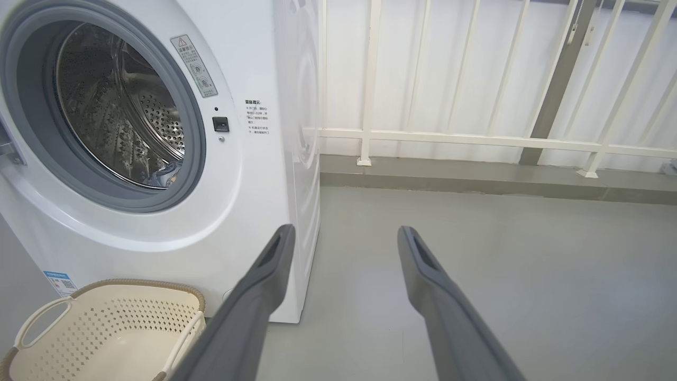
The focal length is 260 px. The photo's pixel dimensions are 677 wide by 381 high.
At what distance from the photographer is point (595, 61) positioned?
967mm

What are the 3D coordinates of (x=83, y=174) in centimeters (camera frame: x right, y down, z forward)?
(-45.8, -2.6, 44.8)

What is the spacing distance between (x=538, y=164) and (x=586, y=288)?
763mm

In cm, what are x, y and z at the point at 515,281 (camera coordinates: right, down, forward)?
(47.2, 24.5, 67.6)

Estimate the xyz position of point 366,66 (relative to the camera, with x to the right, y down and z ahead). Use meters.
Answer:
(0.112, -0.472, 0.992)

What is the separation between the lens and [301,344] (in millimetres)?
530

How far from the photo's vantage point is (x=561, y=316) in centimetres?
58.0

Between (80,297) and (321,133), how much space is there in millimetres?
865

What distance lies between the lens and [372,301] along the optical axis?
2.047 ft

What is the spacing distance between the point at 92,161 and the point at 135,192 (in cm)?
10.4

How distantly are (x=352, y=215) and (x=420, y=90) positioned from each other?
60.7cm

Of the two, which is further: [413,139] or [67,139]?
[413,139]

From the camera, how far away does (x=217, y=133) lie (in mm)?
384

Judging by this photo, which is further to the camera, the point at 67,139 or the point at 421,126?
the point at 421,126

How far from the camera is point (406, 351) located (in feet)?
1.696

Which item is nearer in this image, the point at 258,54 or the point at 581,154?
the point at 258,54

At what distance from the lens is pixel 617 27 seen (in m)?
0.917

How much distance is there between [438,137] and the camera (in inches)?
44.04

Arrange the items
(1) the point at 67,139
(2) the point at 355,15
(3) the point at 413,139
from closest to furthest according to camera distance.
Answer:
(1) the point at 67,139
(2) the point at 355,15
(3) the point at 413,139

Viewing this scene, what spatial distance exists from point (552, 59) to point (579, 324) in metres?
0.999

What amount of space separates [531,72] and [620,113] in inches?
16.56

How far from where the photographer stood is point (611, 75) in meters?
0.994

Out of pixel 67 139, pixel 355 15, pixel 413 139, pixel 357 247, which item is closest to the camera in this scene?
pixel 67 139
